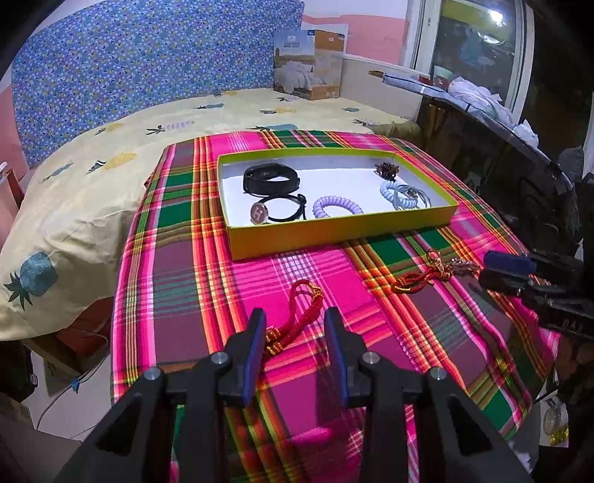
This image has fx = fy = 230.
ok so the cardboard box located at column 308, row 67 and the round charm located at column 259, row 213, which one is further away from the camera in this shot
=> cardboard box
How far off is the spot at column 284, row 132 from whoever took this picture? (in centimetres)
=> 41.7
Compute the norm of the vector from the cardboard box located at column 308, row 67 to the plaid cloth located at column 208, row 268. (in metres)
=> 1.481
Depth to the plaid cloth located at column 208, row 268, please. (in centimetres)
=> 17.3
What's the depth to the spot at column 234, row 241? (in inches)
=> 6.5
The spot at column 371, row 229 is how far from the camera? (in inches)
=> 8.1
